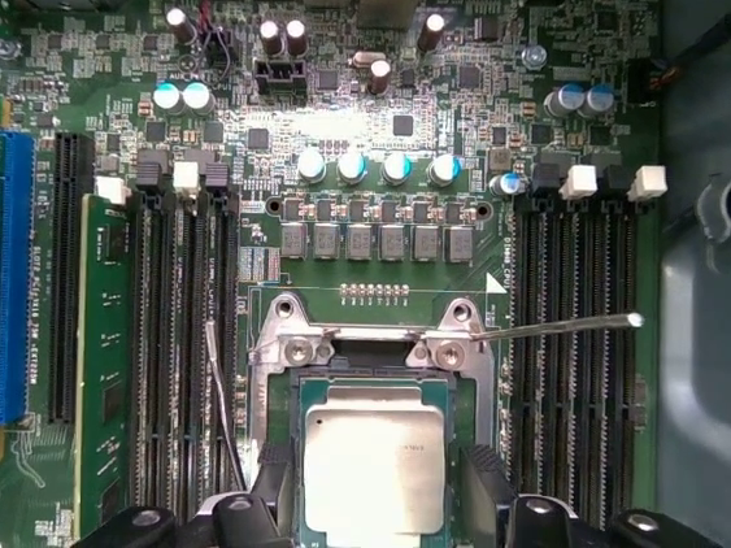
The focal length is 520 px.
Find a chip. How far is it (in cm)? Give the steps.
Position in the image: (360, 248)
Edges: (359, 225), (359, 259)
Span in pixels = 259 − 225 = 34 px
True span ≈ 1.0 cm
Distance from the camera = focal length × true span / span in pixels = 520 × 1.0 / 34 = 15.3 cm
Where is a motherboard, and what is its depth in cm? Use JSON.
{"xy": [299, 190], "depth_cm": 16.4}
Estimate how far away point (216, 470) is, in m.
0.16
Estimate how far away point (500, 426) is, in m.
0.16
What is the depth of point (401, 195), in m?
0.16
